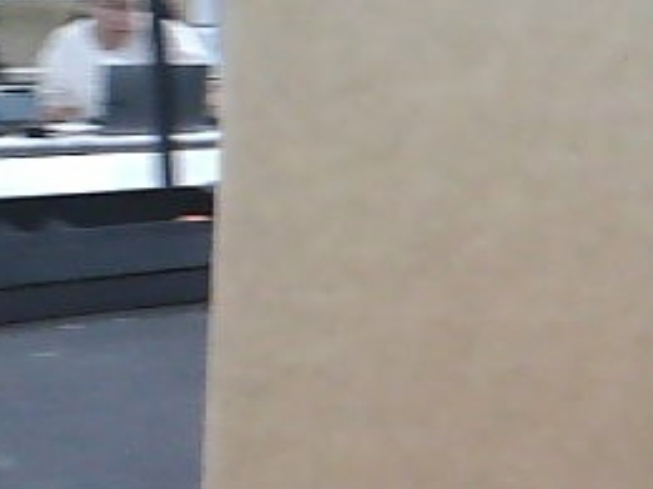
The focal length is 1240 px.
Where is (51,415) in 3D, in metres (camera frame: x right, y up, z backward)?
(-0.229, -0.146, -1.088)

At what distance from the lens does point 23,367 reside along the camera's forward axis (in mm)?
1225

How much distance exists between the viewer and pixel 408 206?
0.308 ft

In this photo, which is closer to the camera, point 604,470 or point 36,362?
point 604,470

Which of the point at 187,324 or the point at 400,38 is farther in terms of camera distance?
the point at 187,324

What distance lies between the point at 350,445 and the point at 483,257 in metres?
0.017

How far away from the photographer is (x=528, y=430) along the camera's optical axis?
0.299 ft

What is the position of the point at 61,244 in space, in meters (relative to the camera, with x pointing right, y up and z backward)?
(-0.261, -0.002, -1.300)

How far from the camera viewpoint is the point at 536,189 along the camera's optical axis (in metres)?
0.092

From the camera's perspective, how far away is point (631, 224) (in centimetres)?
9.1

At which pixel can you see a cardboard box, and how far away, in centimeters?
(546, 357), 9.1 centimeters

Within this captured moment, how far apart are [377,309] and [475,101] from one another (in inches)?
0.68

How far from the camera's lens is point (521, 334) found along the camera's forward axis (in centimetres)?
9.2

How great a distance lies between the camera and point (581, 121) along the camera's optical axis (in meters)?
0.092

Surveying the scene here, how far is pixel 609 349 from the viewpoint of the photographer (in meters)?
0.091

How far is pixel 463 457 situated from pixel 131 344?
121.5 centimetres
